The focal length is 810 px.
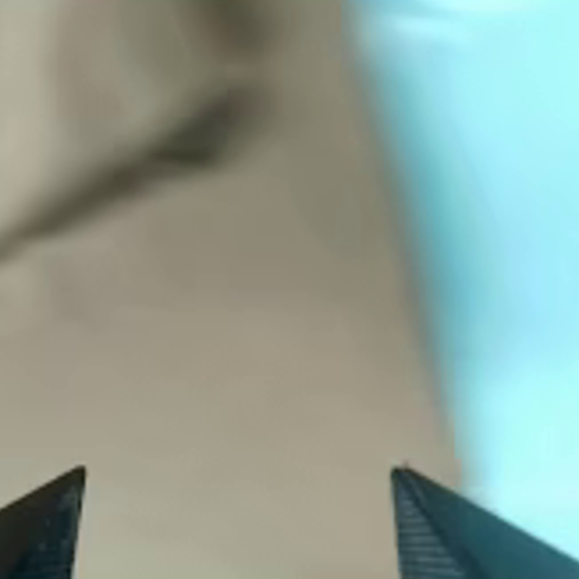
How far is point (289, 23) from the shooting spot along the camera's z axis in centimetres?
20.1

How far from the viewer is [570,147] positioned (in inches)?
6.87

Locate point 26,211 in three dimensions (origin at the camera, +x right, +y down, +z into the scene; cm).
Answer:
(-9.5, -2.8, 29.1)

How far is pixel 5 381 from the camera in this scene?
1.137 feet

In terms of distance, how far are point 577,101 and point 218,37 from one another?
0.09 metres

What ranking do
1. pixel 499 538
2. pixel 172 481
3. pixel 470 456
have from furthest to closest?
pixel 172 481
pixel 470 456
pixel 499 538

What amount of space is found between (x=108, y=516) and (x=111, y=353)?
0.284 ft

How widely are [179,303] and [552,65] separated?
0.444 ft

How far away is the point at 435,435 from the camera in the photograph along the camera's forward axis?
22.1 centimetres

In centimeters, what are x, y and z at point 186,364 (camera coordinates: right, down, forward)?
(-3.4, 2.5, 27.0)

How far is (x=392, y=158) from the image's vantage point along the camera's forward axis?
0.20 m

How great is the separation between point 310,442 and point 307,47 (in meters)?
0.12

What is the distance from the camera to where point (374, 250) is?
0.21 metres

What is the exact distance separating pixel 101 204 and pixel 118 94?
39 mm

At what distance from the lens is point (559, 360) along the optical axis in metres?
0.19

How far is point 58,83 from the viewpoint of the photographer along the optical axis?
0.26 meters

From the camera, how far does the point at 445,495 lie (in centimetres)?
17.6

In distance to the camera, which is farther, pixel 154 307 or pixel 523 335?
pixel 154 307

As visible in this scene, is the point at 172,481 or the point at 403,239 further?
the point at 172,481

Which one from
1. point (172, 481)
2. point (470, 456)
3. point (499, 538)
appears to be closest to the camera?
point (499, 538)

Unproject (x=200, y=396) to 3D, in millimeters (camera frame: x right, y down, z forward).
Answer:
(-30, 36, 272)

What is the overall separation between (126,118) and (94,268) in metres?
0.06
